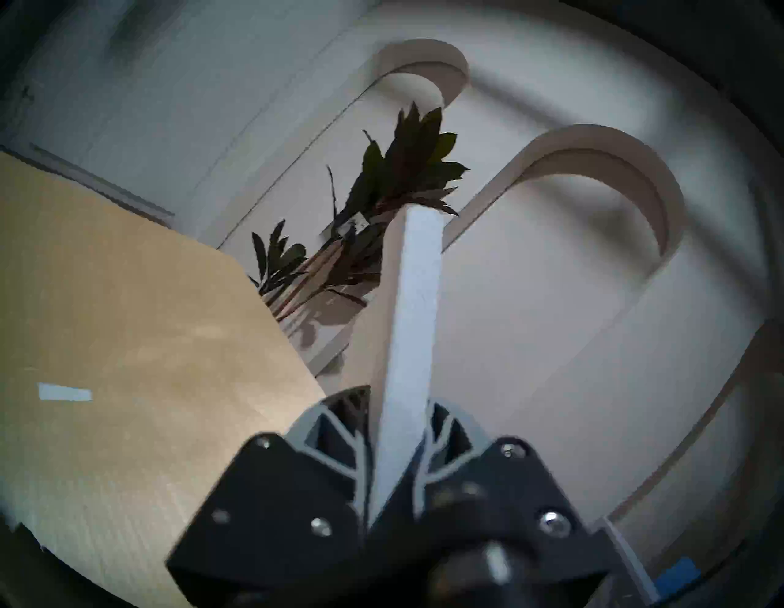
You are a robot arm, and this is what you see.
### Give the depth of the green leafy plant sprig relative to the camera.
~116.1 cm

